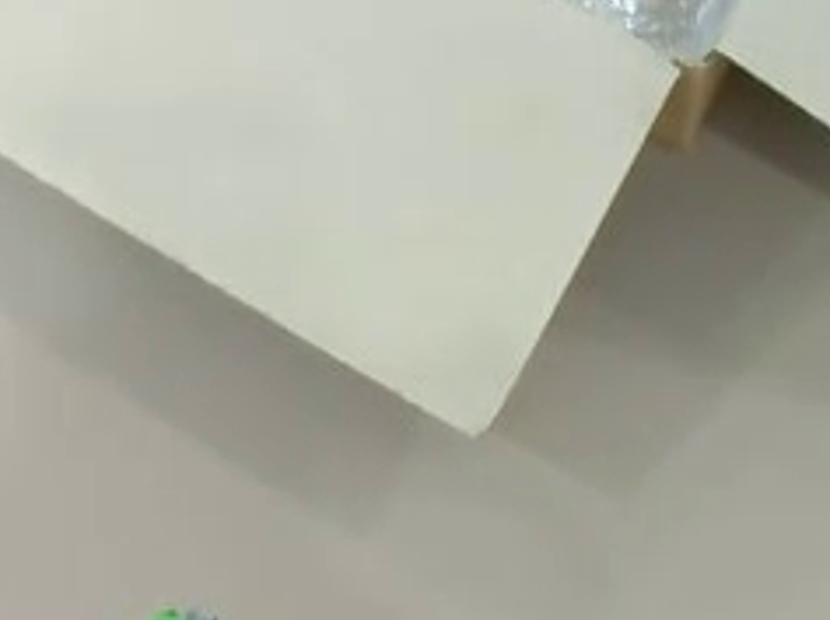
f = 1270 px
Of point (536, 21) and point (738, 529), point (738, 529) is lower.
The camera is 0.45 m above the work surface.
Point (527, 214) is 0.08 m above the work surface.
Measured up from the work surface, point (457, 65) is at 0.09 m.
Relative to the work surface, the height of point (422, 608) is 0.00 m.
